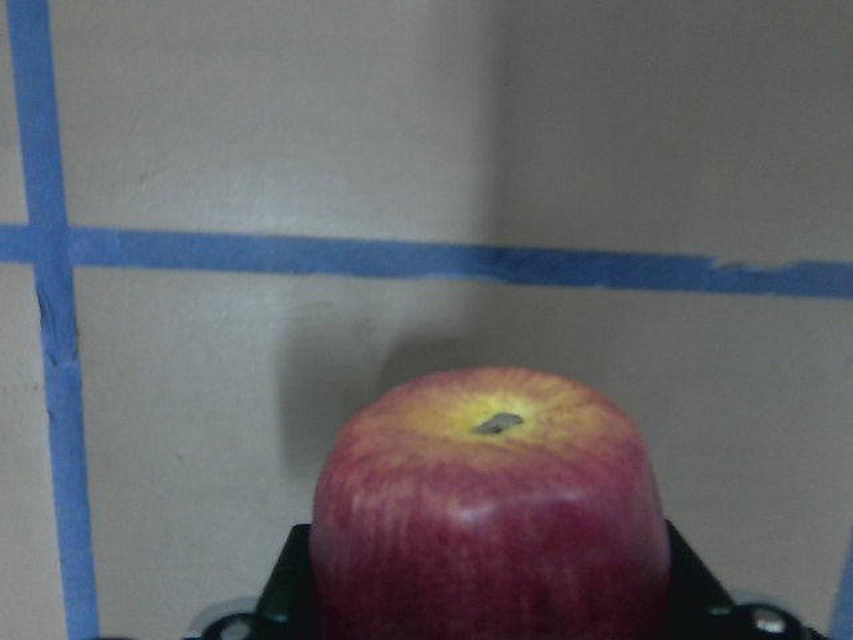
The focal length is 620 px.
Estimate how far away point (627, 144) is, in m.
0.15
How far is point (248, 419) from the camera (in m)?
0.17
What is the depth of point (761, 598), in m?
0.19
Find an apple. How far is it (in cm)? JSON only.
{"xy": [487, 503], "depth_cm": 11.9}
